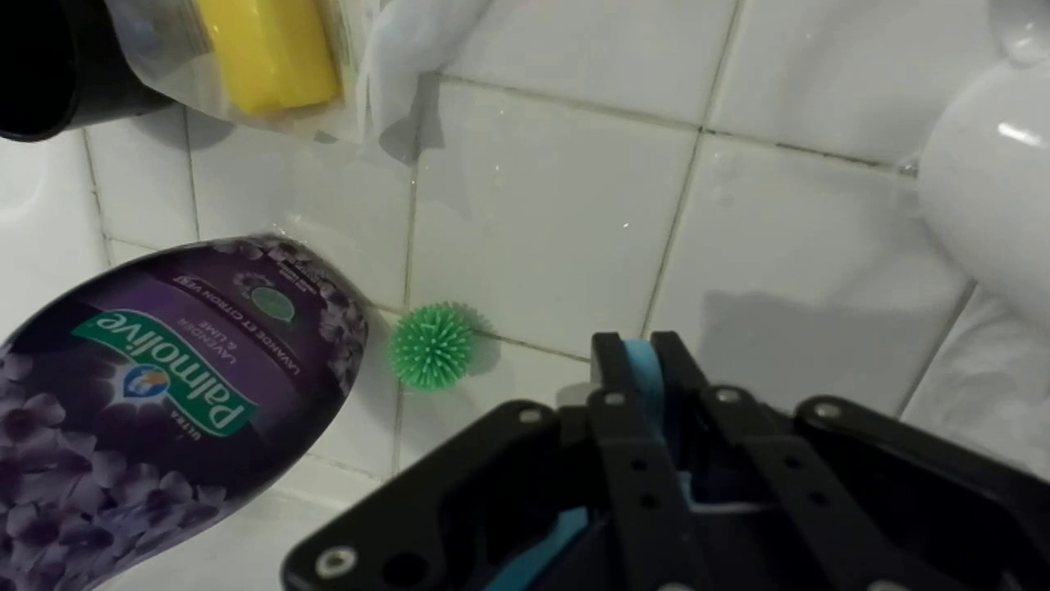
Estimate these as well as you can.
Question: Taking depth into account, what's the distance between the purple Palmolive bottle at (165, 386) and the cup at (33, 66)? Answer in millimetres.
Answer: 146 mm.

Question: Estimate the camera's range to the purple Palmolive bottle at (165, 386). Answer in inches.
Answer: 7.9 in.

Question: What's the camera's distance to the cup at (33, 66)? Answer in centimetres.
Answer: 23.7 cm.

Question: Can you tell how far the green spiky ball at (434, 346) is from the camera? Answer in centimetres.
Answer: 26.1 cm.

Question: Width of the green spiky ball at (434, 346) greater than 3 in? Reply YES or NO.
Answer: NO.

